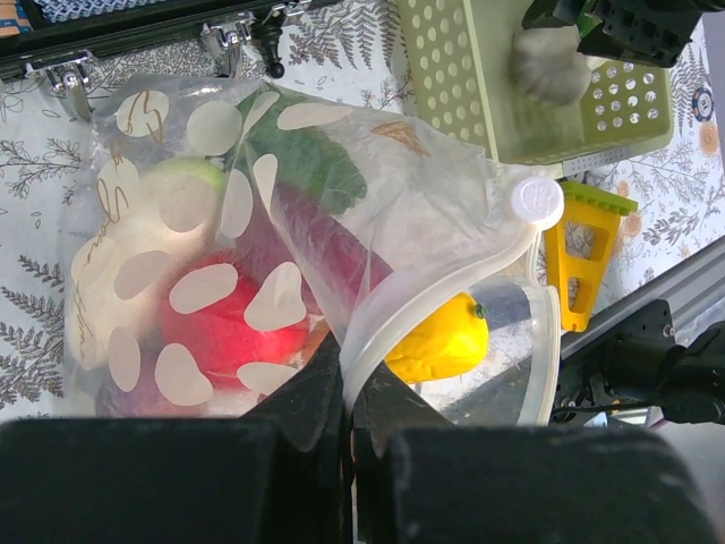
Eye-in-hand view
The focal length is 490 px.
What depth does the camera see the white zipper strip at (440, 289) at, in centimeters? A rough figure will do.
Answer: 11 centimeters
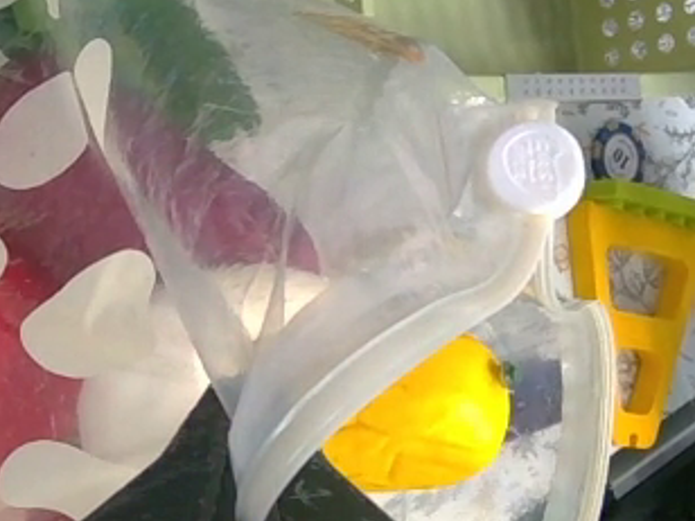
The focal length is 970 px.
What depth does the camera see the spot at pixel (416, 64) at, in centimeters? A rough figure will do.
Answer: 15 centimeters
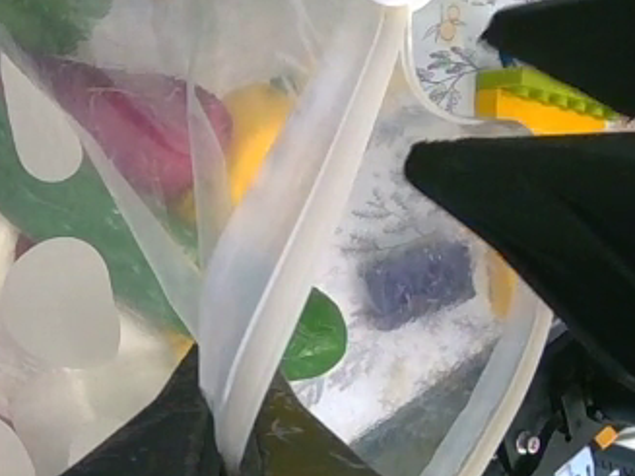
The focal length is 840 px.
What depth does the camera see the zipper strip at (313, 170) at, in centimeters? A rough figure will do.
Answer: 12 centimeters
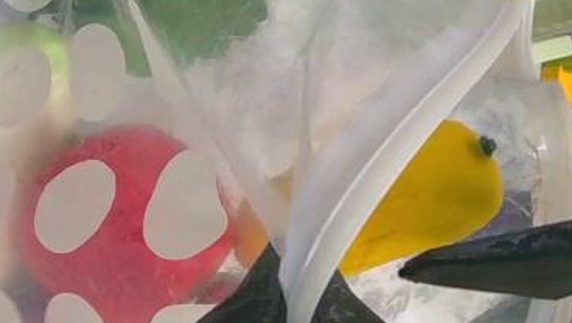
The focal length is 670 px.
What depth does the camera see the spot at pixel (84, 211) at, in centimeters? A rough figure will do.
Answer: 22 centimeters
